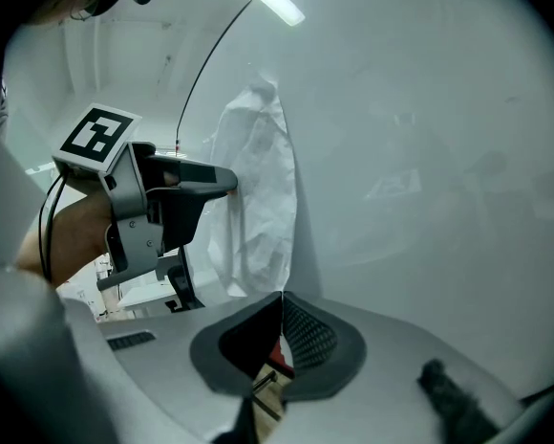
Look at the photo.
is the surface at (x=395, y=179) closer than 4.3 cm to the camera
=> No.
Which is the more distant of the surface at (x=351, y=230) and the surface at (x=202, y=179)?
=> The surface at (x=202, y=179).
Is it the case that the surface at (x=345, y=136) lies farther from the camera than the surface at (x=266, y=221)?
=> No.
